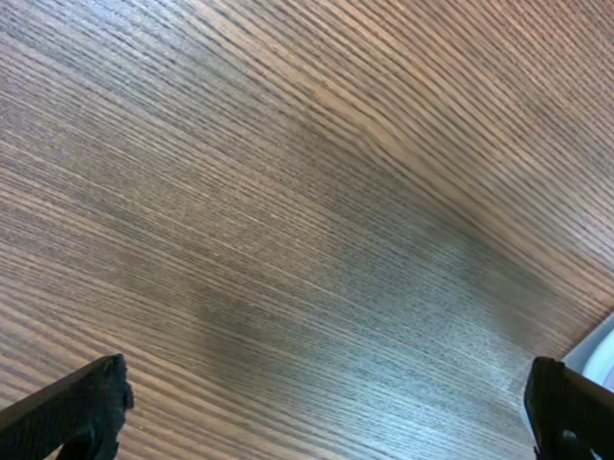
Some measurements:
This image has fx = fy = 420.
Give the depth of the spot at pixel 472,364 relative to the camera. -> That's 19.7 centimeters.
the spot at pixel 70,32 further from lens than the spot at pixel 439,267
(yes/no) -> No.
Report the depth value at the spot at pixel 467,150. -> About 15.7 centimeters from the camera.
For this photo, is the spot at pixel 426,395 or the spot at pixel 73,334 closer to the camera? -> It's the spot at pixel 73,334.
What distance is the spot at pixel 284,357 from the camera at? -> Around 18.7 centimeters.
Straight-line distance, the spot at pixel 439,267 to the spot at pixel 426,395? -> Just about 7.2 centimeters.
